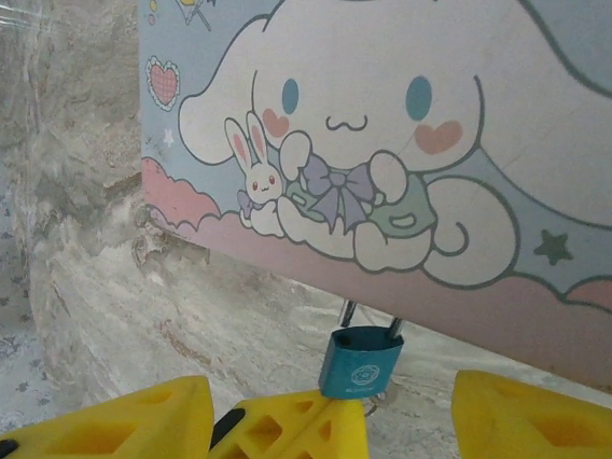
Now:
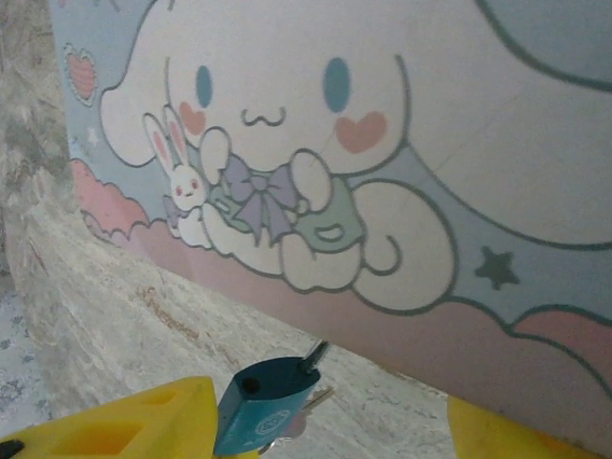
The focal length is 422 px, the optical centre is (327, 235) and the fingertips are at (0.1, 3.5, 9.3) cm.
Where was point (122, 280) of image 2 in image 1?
[140, 315]
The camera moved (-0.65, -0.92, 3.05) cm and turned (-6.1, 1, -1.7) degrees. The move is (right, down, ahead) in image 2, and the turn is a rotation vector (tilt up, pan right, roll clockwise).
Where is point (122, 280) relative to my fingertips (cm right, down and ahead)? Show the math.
Match in image 1: (140, 315)
Lens distortion: small
Without the rotation = (140, 315) rotated by (6.1, -1, 1.7) degrees = (132, 264)
Disparity in y = 264 - 280 = -16 px
Pixels from centre = 264 - 235 = 29 px
Depth = (focal length * move down - pixels from centre * move ahead) / disparity = (422 * (-0.92) - 29 * 3.05) / (-16) = (-388.24 - 88.45) / (-16) = -476.69 / (-16) = 29.8 cm
Right of the camera = (x - centre x) * depth / focal length = (122 - 327) * 29.8 / 422 = -14.5 cm
Down from the camera = (y - centre y) * depth / focal length = (280 - 235) * 29.8 / 422 = 3.2 cm
Offset = (right, down, depth) - fingertips = (-14.5, 3.2, 29.8) - (0.1, 3.5, 9.3) = (-14.6, -0.3, 20.5) cm
Between the fingers? no
